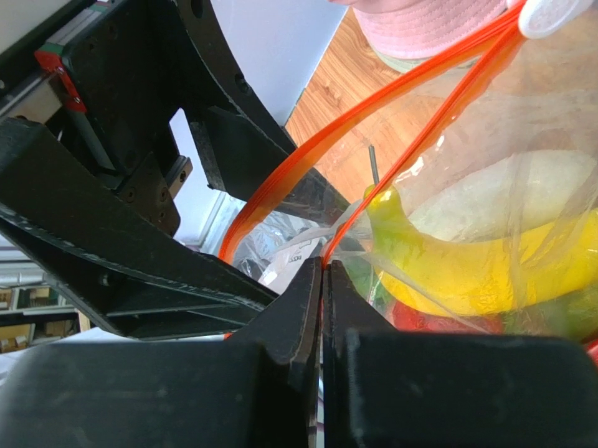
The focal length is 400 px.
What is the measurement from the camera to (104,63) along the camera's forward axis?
128 millimetres

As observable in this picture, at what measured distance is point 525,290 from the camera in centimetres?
19.4

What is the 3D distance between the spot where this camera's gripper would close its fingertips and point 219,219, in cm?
59.8

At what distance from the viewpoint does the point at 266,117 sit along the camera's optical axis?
0.171 metres

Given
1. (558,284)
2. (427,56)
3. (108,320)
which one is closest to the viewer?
(108,320)

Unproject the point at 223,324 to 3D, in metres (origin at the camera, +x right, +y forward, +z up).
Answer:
(-0.030, 0.163, -0.040)

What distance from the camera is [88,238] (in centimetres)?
11.1

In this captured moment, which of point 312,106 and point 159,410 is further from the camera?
point 312,106

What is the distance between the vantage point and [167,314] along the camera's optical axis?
0.555 ft

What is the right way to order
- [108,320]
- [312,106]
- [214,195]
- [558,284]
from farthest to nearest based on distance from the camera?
1. [214,195]
2. [312,106]
3. [558,284]
4. [108,320]

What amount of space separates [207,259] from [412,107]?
328 millimetres

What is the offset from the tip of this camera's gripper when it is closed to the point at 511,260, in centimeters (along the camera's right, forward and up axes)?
(9.8, 4.3, -0.1)

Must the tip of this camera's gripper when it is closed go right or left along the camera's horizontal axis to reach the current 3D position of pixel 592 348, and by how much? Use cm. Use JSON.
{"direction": "right", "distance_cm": 14.7}

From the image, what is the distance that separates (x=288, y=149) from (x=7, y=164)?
104 mm

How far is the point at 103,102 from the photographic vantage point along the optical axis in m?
0.132

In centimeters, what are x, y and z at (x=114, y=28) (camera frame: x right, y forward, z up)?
(-5.8, 12.8, 6.1)

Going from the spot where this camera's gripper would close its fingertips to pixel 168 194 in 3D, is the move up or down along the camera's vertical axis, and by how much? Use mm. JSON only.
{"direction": "up", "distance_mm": 30}

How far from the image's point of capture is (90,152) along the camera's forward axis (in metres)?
0.143

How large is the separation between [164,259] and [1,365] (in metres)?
0.293

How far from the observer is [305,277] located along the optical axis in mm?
123

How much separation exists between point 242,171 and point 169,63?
0.181ft

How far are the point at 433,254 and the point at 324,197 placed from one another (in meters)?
0.057

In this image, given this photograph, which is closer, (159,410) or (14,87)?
(159,410)

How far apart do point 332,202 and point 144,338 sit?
9.8 cm

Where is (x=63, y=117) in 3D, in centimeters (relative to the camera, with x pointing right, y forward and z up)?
(-7.5, 13.2, 3.4)

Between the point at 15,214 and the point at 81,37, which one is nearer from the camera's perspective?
the point at 15,214

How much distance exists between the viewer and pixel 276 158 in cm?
17.6
